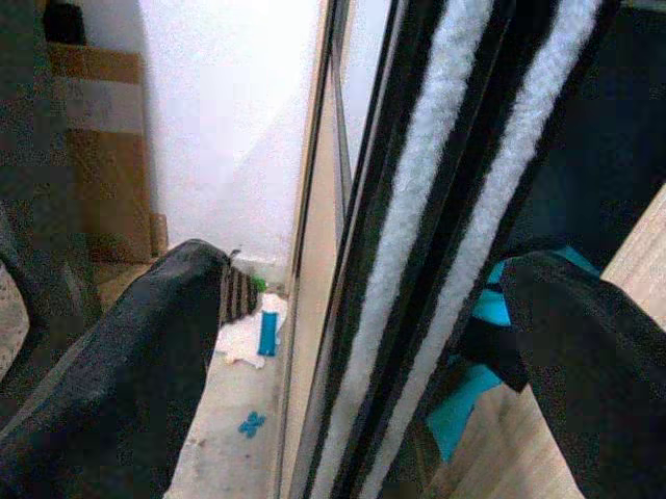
The white brush strips at (483,222) to pixel (535,159), how far?
A. 1.9in
B. 1.0in
C. 3.3in
Answer: B.
Find how much deeper pixel (492,477) is than the white brush strips at (483,222) in this image.
A. 27.0in
B. 7.7in
C. 14.4in
D. 50.5in
Answer: B.
What's farther from the viewpoint: pixel (380,382) or pixel (228,418)?
A. pixel (228,418)
B. pixel (380,382)
Answer: A.
Distance between pixel (154,124) and pixel (492,477) please
A. 21.8in
B. 12.1in
C. 39.2in
D. 70.5in
Answer: C.
please estimate depth for pixel (154,124)
A. 118.7in
B. 82.6in
C. 57.5in
D. 40.0in
Answer: D.
